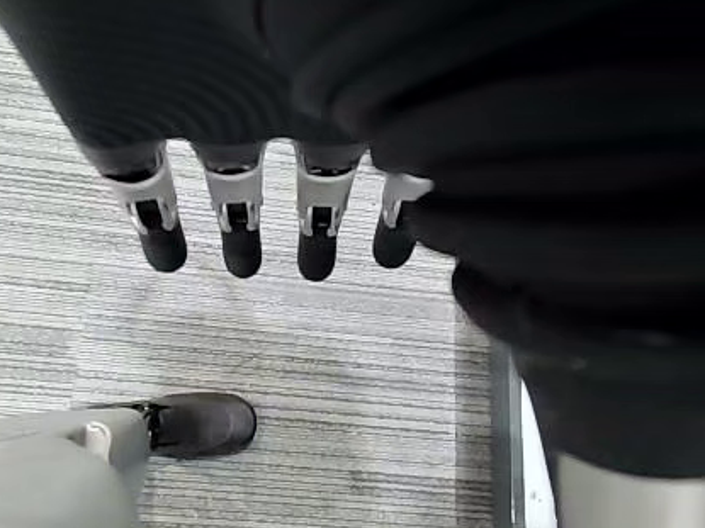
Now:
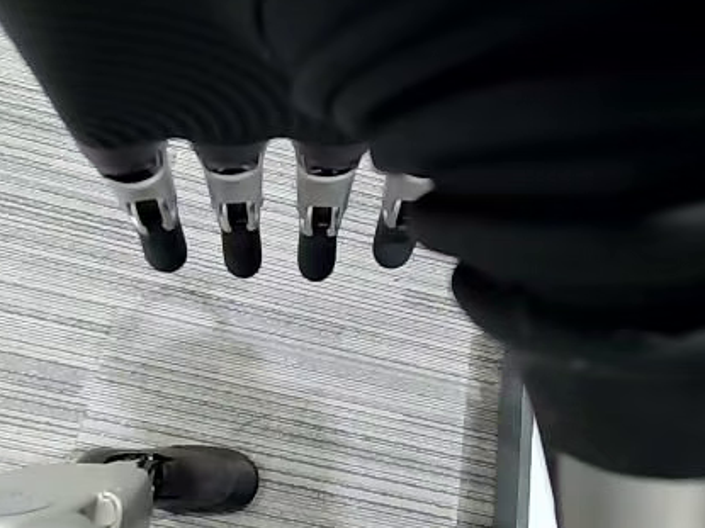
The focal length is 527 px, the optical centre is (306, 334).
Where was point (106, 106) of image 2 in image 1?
on the gripper
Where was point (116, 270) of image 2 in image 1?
[86, 227]
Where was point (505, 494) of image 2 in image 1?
[499, 402]
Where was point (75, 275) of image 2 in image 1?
[46, 237]
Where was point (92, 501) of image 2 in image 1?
[80, 430]
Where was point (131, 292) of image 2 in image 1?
[105, 248]
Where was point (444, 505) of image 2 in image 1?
[441, 420]
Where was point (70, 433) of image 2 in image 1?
[64, 394]
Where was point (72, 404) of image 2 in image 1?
[62, 366]
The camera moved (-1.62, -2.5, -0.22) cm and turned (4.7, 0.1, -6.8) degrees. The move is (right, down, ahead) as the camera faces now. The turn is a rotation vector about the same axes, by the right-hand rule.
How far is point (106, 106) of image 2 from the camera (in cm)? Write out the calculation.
Same point in image 1: it moves with the camera, so can't triangulate
Depth by eye ≈ 7.5 cm
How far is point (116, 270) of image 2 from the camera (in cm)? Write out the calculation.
Same point in image 1: (86, 227)
Lens distortion: small
Without the rotation = (86, 227) rotated by (-4.7, -0.1, 6.8) degrees = (100, 246)
Disparity in y = 246 - 270 = -24 px
Pixels from centre = 246 - 334 = -88 px
Depth = (focal length * move down - pixels from centre * move ahead) / disparity = (527 * (-2.5) - (-88) * (-0.22)) / (-24) = (-1317.5 - 19.36) / (-24) = -1336.86 / (-24) = 55.7 cm
